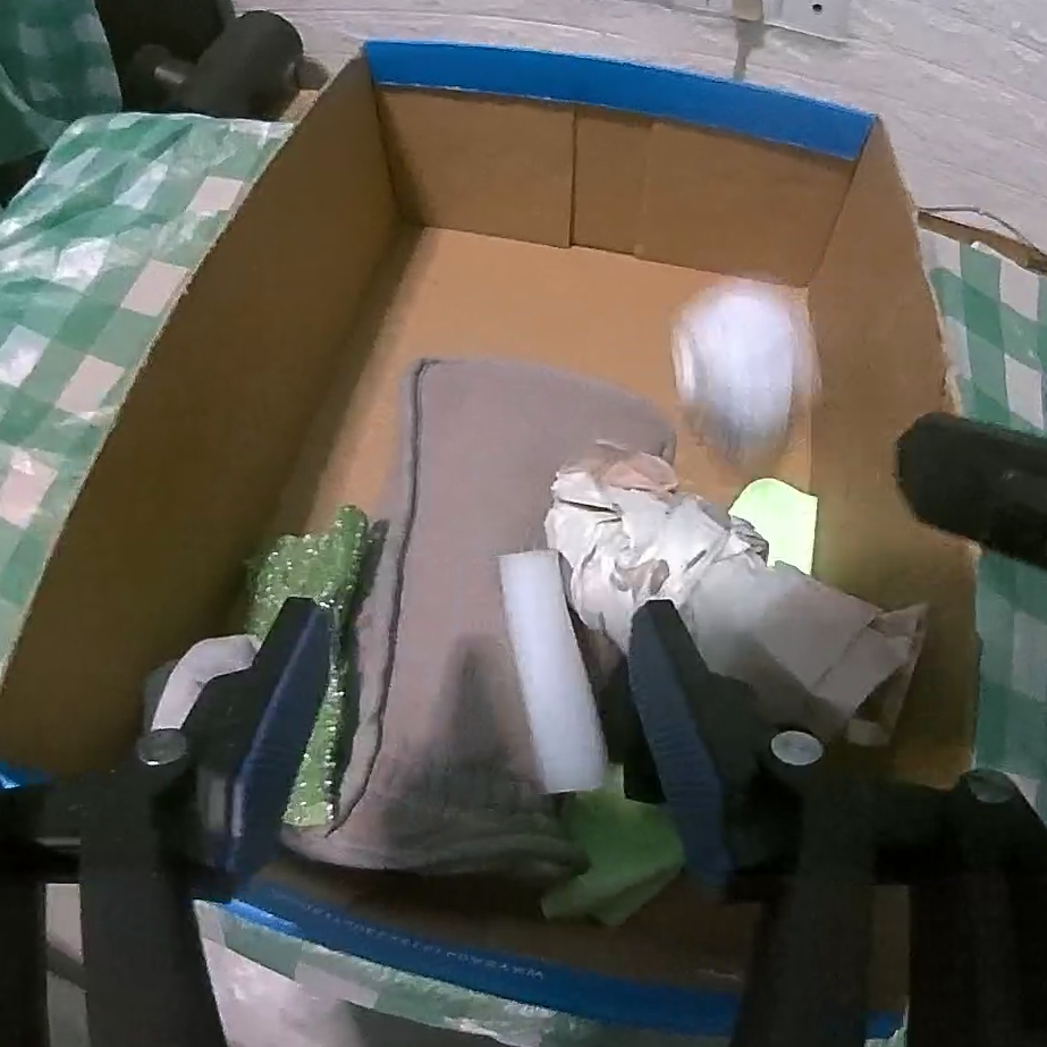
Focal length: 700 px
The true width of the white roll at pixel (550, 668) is 0.02 metres.
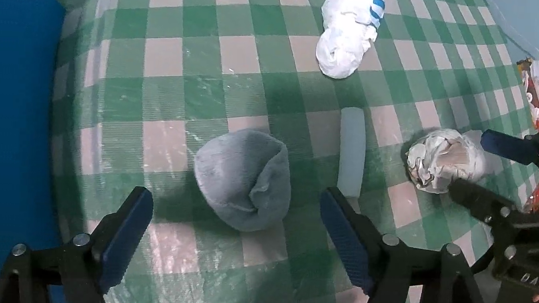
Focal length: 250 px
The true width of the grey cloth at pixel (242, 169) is 0.05 metres.
